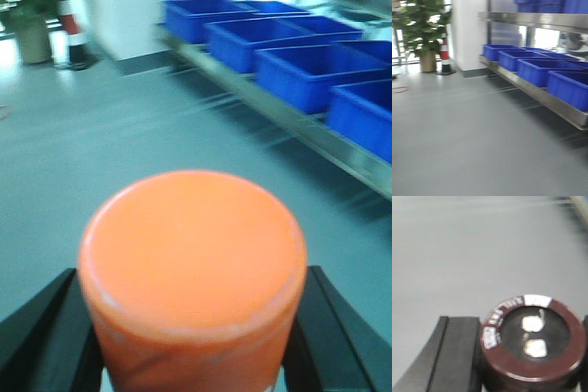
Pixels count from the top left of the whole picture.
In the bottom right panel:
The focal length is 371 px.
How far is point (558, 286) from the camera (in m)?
1.772
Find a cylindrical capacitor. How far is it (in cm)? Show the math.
Pixel: (533, 348)
Opposite edges: (487, 364), (579, 364)
Apparent size = 579 - 487 = 92 px
Actual size ≈ 2.6 cm
Depth = focal length * actual size / apparent size = 371 * 2.6 / 92 = 10.5 cm
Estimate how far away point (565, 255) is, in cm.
198.6
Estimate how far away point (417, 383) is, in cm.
9.0
